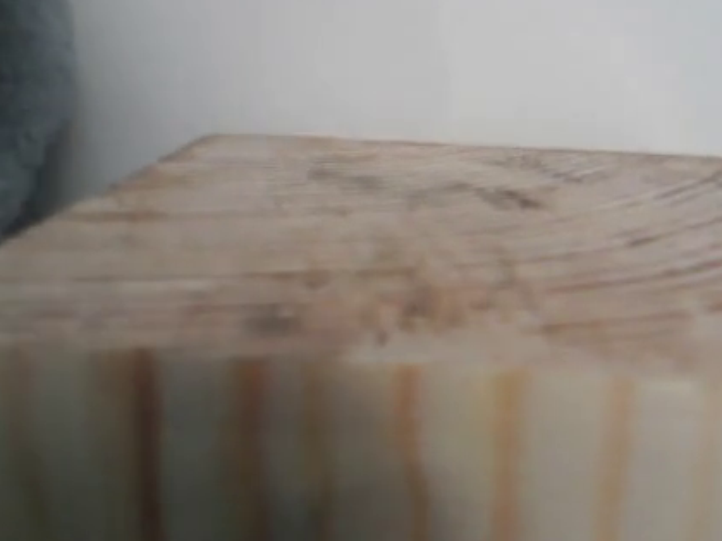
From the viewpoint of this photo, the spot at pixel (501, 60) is 0.132 meters away.
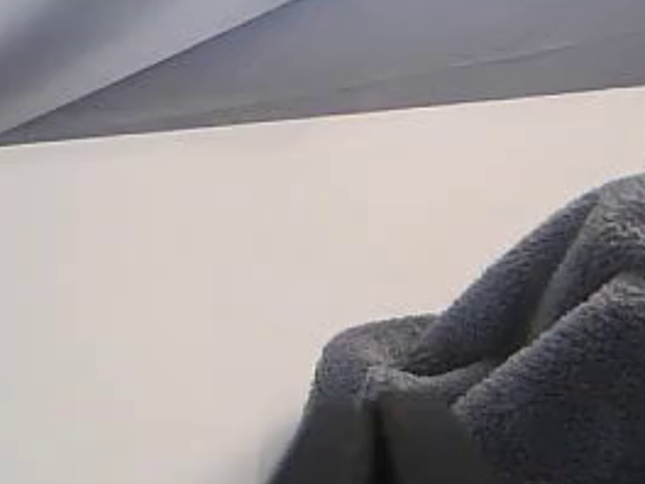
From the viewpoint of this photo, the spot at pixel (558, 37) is 1.187 meters away.
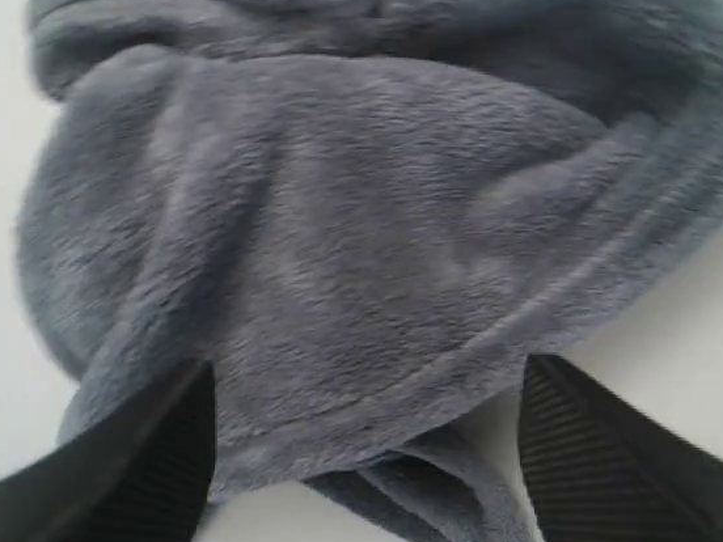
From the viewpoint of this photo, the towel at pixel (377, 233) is 0.201 meters away.
